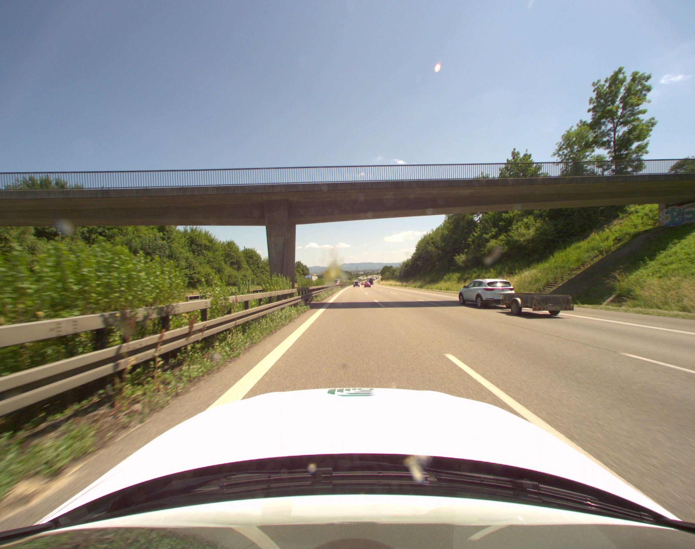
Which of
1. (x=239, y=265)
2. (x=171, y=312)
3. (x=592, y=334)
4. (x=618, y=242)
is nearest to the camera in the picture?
(x=171, y=312)

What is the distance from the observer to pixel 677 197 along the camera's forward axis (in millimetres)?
20952

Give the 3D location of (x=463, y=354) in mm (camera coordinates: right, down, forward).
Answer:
(2411, 1647, 5937)

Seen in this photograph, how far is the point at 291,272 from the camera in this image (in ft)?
64.2

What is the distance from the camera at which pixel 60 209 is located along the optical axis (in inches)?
656

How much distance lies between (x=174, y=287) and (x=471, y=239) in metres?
56.1

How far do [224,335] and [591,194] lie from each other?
2490 cm

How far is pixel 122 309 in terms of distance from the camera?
408 centimetres

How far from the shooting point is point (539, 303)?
1140 cm

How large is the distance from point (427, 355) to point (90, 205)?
800 inches

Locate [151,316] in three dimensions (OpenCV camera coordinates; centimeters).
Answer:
(-303, 64, 440)

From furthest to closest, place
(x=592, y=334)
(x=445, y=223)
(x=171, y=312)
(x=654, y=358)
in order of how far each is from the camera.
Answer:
(x=445, y=223) → (x=592, y=334) → (x=654, y=358) → (x=171, y=312)

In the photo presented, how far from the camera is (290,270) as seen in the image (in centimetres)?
1905

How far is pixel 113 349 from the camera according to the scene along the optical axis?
376 cm

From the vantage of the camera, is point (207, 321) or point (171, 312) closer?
point (171, 312)

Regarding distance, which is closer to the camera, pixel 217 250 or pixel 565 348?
pixel 565 348

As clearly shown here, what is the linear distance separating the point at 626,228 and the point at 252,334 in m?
33.3

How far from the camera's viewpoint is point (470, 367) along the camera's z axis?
4985 millimetres

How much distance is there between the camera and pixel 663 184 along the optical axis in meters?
19.7

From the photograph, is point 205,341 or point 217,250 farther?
point 217,250

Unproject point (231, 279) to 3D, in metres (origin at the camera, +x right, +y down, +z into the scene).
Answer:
(-24.94, 1.05, 61.59)

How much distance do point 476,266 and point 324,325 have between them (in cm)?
4126

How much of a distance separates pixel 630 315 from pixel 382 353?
12.4 meters
